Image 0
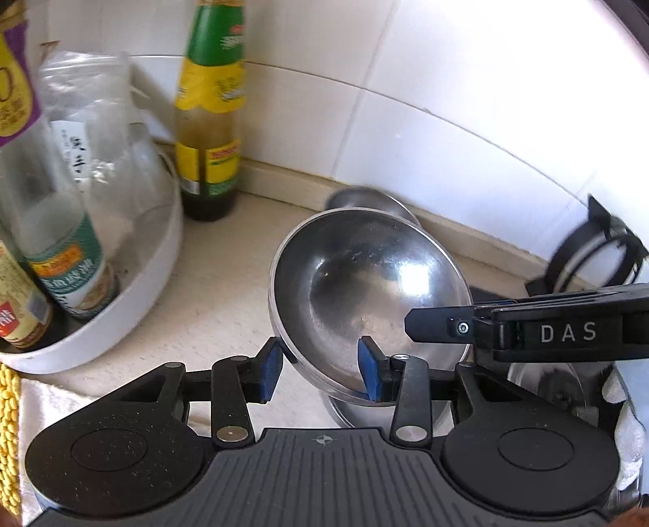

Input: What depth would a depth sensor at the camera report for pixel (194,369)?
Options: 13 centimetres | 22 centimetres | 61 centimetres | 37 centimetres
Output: 22 centimetres
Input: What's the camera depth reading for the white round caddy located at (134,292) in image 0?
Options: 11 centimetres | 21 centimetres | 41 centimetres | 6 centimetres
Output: 21 centimetres
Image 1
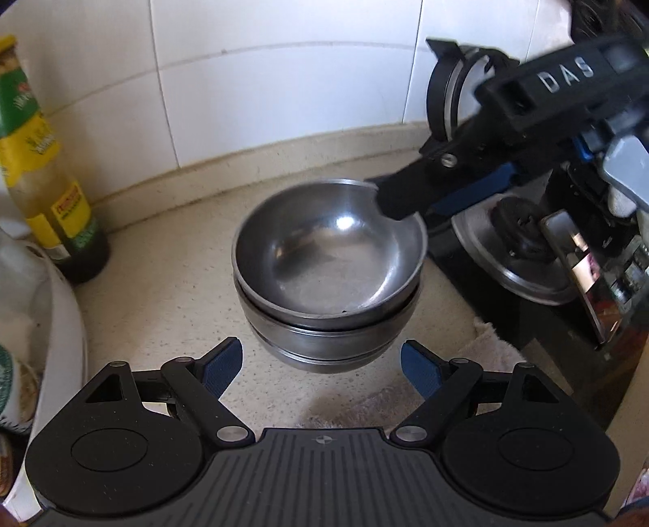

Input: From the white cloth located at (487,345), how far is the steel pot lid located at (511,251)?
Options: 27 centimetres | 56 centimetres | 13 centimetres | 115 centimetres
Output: 13 centimetres
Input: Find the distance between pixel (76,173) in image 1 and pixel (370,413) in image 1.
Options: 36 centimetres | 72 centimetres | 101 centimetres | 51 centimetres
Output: 36 centimetres
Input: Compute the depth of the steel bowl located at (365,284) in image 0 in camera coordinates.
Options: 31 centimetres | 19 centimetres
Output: 19 centimetres
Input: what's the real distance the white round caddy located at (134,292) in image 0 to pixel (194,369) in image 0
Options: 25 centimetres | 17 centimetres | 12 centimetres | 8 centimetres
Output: 8 centimetres
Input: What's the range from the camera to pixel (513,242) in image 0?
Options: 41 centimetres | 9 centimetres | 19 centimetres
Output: 41 centimetres
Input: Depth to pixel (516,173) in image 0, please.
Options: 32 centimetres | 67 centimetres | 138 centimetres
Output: 32 centimetres
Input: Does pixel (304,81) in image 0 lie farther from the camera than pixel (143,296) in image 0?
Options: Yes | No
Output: Yes
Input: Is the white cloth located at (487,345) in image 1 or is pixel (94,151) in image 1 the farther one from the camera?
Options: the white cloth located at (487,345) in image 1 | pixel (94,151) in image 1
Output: pixel (94,151) in image 1
